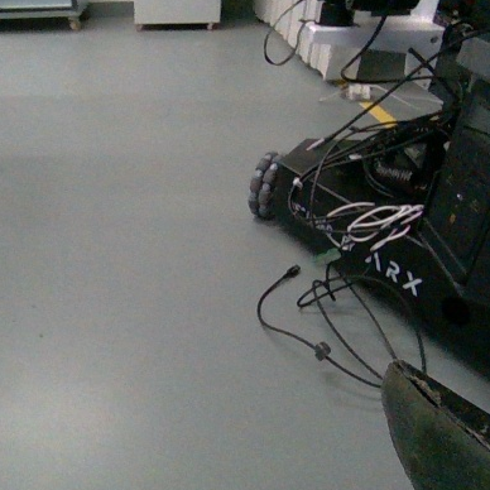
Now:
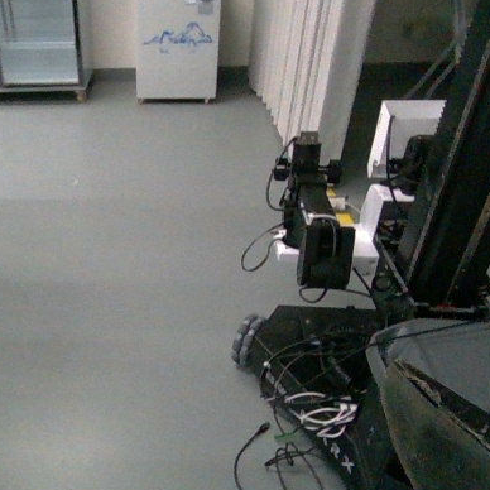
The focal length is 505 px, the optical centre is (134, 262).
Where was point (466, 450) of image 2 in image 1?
on the gripper
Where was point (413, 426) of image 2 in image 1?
on the gripper
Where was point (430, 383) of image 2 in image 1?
on the gripper
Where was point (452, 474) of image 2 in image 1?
on the gripper
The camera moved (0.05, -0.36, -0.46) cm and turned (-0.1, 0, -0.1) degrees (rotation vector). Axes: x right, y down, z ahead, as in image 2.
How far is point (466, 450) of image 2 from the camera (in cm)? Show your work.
Match in image 1: it moves with the camera, so can't triangulate
Depth by eye: about 7.8 cm
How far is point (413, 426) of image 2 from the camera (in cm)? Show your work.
Match in image 1: it moves with the camera, so can't triangulate
Depth by eye: about 9.0 cm
